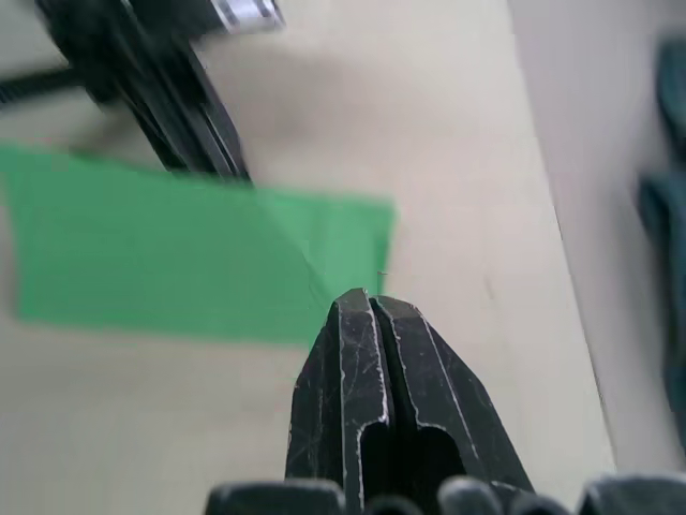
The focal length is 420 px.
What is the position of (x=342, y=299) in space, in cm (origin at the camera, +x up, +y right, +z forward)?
(-0.9, 0.0, 8.7)

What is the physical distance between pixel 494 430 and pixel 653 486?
2.0cm

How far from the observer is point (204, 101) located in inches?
6.31

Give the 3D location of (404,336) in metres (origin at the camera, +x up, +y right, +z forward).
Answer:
(-0.014, 0.011, 0.073)

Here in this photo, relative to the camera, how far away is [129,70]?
15.1 cm

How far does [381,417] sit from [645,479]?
1.26 inches

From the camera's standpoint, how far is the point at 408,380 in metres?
0.06

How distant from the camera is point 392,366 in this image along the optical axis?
6.7 centimetres

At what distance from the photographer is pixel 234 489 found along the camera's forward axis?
0.05 meters

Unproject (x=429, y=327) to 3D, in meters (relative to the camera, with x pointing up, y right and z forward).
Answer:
(-0.014, 0.016, 0.078)

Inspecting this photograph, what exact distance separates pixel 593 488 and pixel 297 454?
0.04m

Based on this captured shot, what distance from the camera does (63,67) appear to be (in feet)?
0.52

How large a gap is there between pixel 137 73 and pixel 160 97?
11mm

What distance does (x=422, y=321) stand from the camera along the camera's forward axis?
7.9cm

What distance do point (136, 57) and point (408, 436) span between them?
156 mm

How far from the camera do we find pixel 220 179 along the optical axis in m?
0.17

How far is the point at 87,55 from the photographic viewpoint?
15.0cm
